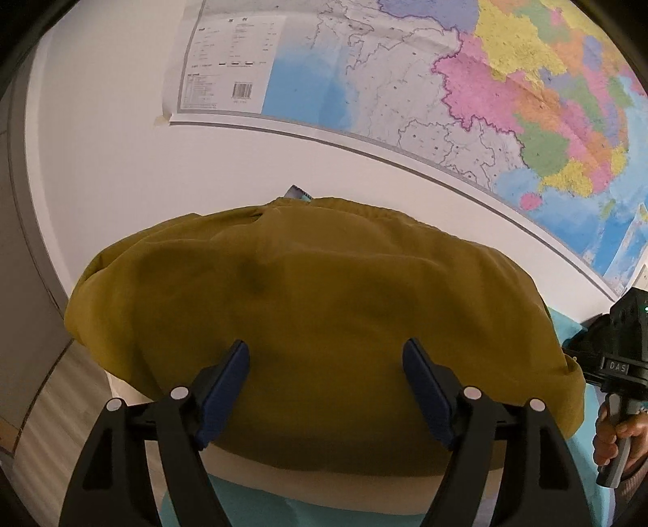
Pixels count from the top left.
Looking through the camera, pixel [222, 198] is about 330 millimetres away.
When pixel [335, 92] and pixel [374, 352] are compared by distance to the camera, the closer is pixel [374, 352].
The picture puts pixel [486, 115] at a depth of 195 millimetres.
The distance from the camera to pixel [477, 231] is 282 millimetres.
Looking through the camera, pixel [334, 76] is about 211 millimetres away.
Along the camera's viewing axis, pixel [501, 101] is 176 millimetres out.
